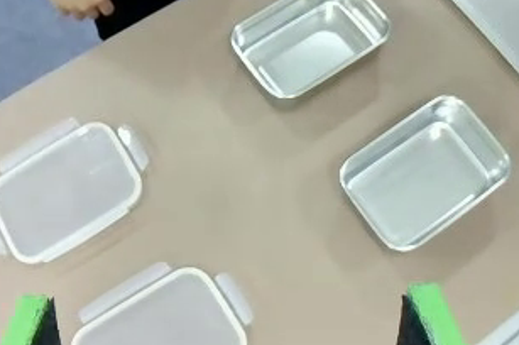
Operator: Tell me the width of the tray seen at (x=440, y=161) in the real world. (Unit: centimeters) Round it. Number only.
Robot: 18
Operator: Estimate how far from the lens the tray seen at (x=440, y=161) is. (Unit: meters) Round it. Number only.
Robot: 0.73
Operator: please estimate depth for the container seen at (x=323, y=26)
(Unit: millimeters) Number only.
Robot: 823
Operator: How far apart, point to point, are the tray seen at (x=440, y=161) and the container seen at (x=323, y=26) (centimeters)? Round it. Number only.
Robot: 24
